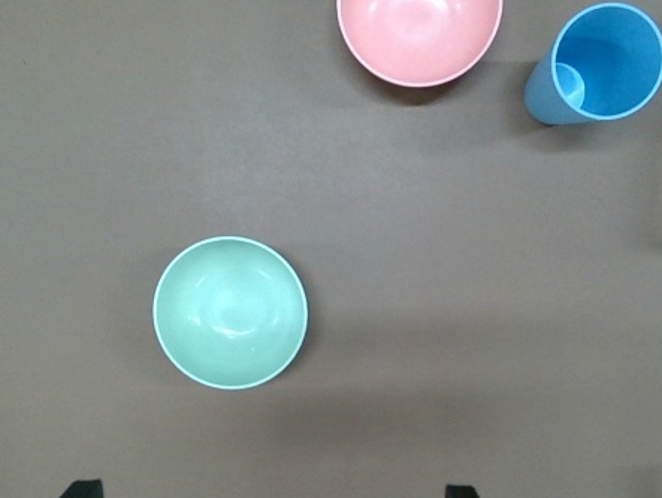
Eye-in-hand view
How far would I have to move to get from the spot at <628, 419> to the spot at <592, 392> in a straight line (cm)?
They're about 4.5 cm apart.
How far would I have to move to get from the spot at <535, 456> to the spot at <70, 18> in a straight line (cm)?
They're about 60.7 cm apart.
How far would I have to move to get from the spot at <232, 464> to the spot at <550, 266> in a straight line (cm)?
They're about 36.4 cm apart.
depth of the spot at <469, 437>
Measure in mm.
Close to 558 mm.
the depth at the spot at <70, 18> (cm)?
Approximately 54.0 cm.
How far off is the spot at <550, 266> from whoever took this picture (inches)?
Depth: 21.6 in.
